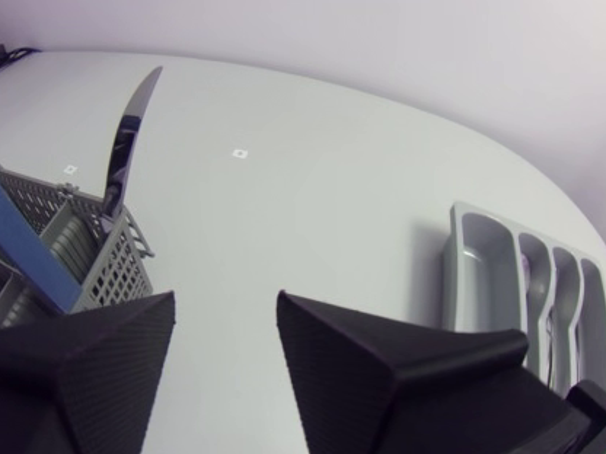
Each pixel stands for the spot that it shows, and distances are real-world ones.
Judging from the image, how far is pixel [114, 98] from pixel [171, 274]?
It comes to 383 millimeters.
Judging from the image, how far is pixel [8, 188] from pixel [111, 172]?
It comes to 138 millimeters.
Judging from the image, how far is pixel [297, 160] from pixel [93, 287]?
It comes to 312 millimeters.
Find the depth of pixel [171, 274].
I'd say 298 millimeters.
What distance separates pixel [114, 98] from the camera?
About 478 millimeters from the camera.
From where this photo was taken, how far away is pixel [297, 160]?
Its depth is about 428 millimeters.
